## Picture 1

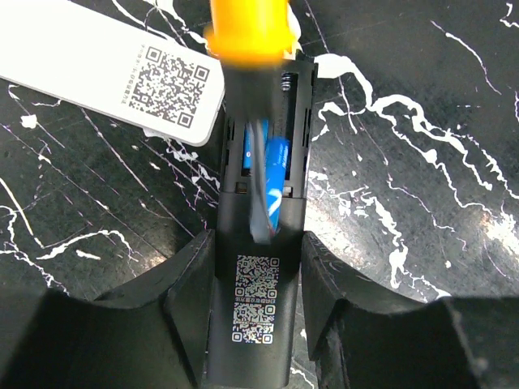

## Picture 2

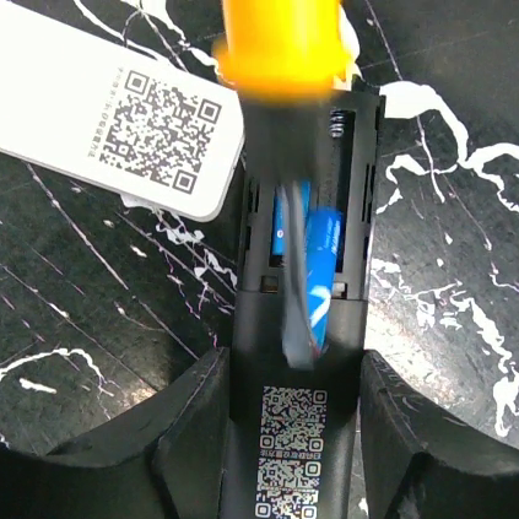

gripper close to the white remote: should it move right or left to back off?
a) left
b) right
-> b)
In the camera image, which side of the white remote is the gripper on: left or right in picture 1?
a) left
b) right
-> b)
